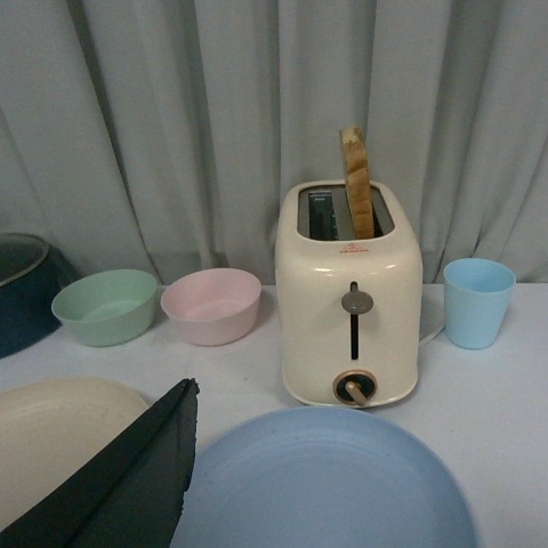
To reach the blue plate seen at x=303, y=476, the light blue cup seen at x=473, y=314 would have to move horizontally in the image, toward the left.
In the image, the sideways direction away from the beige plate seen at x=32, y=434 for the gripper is right.
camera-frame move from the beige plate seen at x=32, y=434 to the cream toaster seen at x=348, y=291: 29 centimetres to the right, 13 centimetres up and 5 centimetres back
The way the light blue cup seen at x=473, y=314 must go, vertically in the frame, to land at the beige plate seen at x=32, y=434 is down.
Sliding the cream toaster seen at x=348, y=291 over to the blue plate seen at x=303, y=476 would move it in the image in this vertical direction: down.
